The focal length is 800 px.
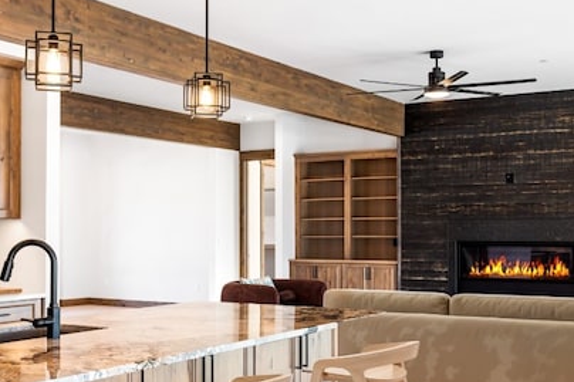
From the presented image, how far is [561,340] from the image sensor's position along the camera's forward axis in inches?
192

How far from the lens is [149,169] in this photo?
1238 cm

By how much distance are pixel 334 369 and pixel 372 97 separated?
615 cm

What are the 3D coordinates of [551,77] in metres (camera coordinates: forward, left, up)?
(8.42, -2.76, 1.18)

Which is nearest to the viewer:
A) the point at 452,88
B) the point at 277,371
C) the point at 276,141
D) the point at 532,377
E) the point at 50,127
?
the point at 277,371

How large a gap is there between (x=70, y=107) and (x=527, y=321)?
6.09 meters

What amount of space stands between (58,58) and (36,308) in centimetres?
310

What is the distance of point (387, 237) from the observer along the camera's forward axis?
410 inches

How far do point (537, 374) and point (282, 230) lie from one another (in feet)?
20.5

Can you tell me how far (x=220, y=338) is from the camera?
2.92m

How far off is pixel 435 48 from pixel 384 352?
4592 millimetres

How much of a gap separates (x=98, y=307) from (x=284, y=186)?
3703 millimetres

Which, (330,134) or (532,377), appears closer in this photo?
(532,377)

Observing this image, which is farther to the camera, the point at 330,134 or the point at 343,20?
the point at 330,134

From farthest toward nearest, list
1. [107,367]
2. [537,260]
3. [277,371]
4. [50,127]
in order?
[537,260] → [50,127] → [277,371] → [107,367]

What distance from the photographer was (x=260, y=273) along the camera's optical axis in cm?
1227

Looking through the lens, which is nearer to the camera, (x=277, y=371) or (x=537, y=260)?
(x=277, y=371)

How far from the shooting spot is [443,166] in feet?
32.3

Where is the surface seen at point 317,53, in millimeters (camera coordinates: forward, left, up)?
(7158, -270, 1218)

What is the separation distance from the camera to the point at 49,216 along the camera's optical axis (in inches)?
229

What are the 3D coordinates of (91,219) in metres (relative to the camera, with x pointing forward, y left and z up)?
(12.84, 3.13, -0.46)

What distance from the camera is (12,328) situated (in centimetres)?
326

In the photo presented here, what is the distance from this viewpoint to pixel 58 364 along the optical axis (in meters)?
2.37
